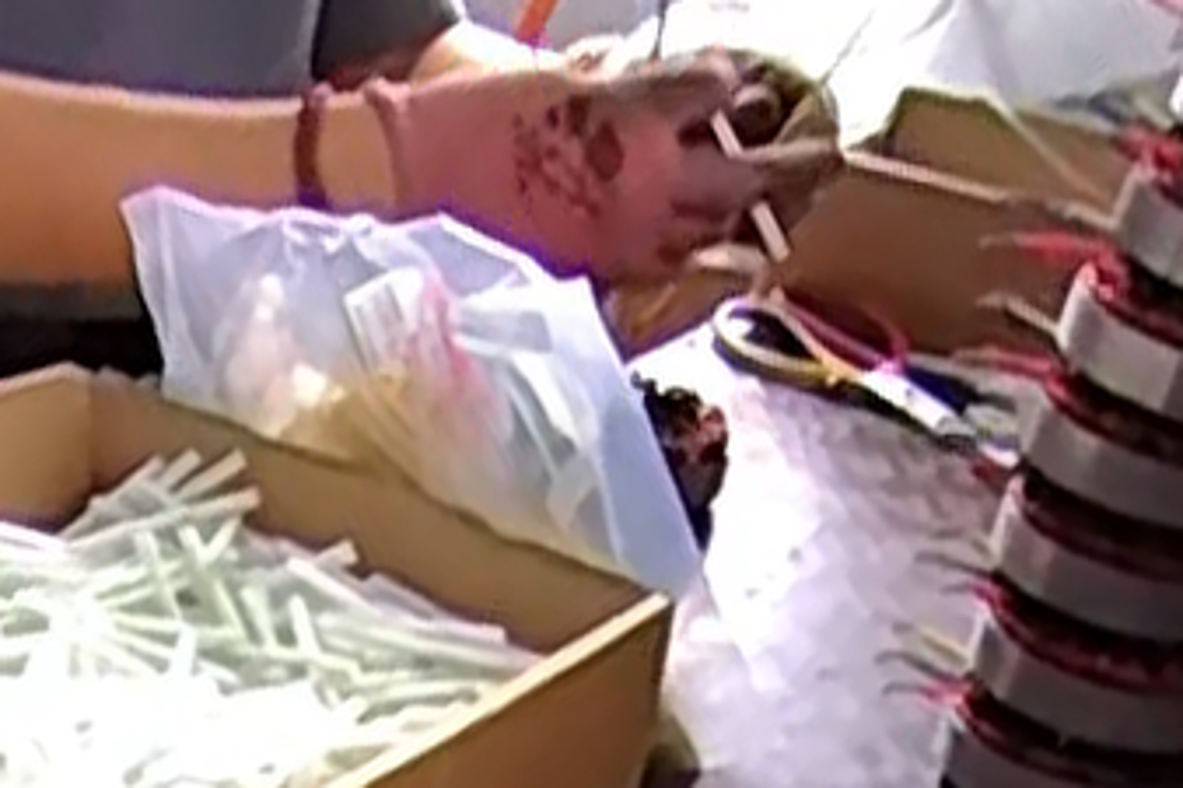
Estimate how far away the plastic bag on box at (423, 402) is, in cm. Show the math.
Edge pixels: (125, 222), (662, 446)
Actual size: about 19.3 cm
Apparent size = sqrt((662 - 125)^2 + (446 - 222)^2) = 582 px
Focal length: about 2450 px
Distance from the camera = focal length * actual size / apparent size = 2450 * 19.3 / 582 = 81.2 cm
